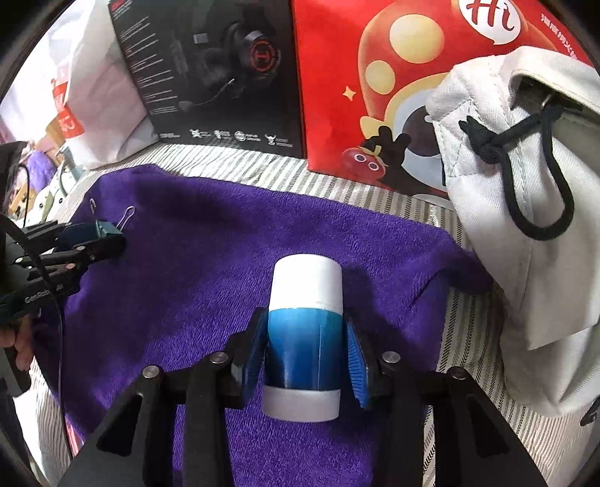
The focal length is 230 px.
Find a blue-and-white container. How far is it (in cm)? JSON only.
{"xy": [305, 357], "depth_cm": 8.7}
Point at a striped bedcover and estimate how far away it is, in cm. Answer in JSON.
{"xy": [471, 352], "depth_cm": 11.1}
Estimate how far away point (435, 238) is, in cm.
10.4
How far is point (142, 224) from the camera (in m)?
0.168
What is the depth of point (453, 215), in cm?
15.9
